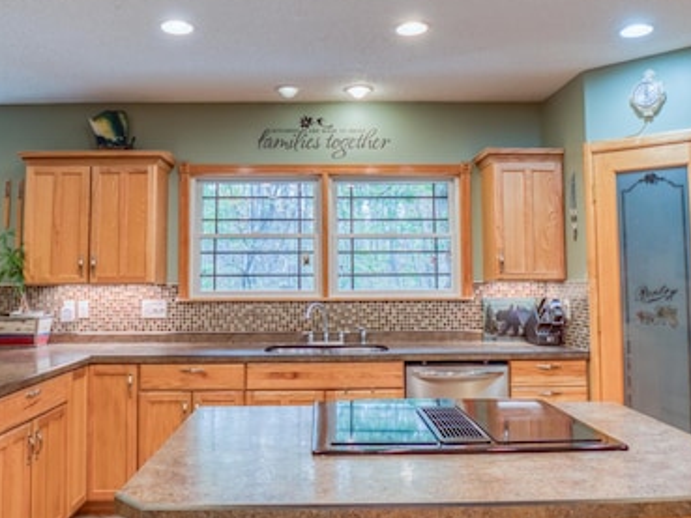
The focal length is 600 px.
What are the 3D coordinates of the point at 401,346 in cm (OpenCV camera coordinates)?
(37, 59, 392)

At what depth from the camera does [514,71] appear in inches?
149

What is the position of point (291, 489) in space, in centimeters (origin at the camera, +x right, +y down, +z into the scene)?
(-11, 45, 112)

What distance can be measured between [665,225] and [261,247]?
101 inches

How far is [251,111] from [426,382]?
2.26m

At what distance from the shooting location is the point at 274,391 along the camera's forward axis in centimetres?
340

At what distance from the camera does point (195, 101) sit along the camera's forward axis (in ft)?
13.9

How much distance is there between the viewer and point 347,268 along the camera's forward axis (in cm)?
429

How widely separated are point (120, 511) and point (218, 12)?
251cm

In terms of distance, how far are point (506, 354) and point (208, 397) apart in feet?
5.76

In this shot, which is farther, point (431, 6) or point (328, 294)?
point (328, 294)

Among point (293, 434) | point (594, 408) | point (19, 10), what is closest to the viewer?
point (293, 434)

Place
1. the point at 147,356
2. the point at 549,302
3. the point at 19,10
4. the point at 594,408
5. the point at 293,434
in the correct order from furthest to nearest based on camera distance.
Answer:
the point at 549,302, the point at 147,356, the point at 19,10, the point at 594,408, the point at 293,434

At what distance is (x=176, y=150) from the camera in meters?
4.23

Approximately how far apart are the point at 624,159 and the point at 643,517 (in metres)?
2.89

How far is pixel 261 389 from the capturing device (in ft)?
11.2

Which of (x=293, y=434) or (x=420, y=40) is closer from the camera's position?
(x=293, y=434)

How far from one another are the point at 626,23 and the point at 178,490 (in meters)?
3.12

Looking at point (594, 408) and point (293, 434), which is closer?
point (293, 434)

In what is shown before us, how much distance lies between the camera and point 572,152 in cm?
389

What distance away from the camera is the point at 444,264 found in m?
4.35

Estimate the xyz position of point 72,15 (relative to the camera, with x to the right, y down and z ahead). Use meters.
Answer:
(-1.33, -1.18, 2.94)

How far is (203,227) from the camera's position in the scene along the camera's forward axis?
427 cm
